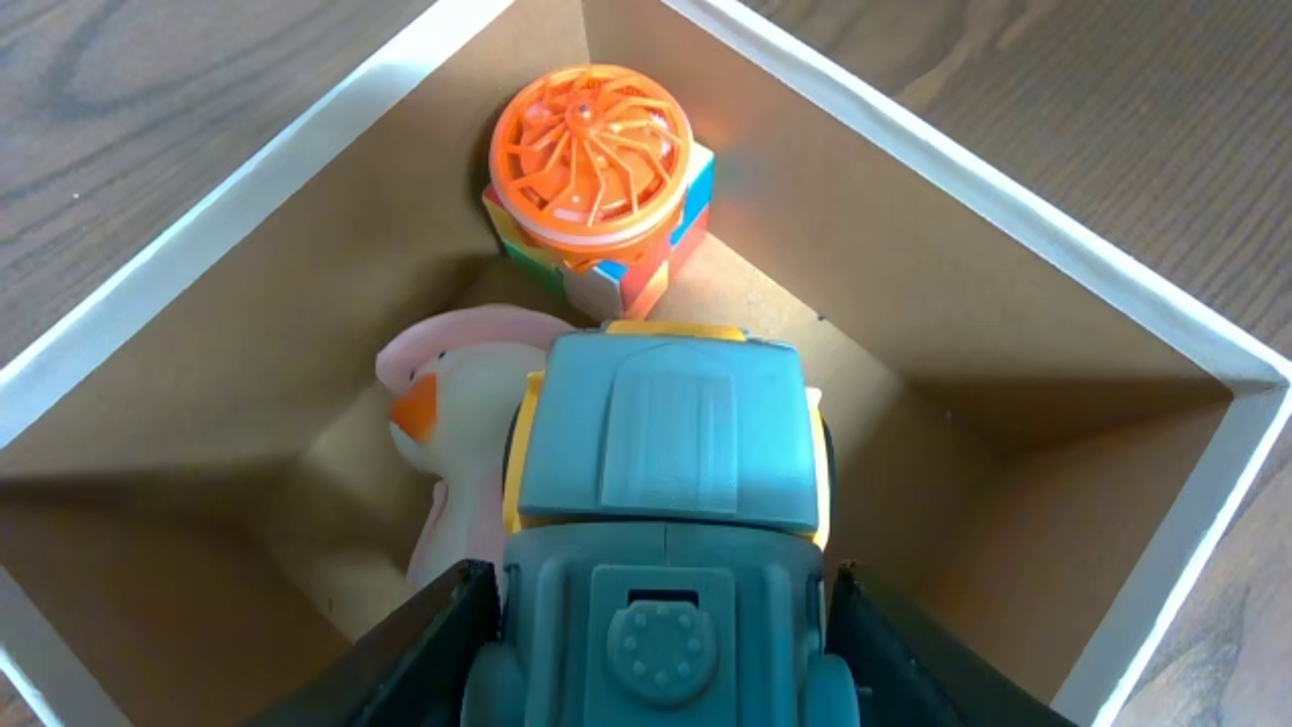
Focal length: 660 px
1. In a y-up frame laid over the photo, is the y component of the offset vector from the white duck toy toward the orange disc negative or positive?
positive
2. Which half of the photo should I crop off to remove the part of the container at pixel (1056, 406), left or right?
right
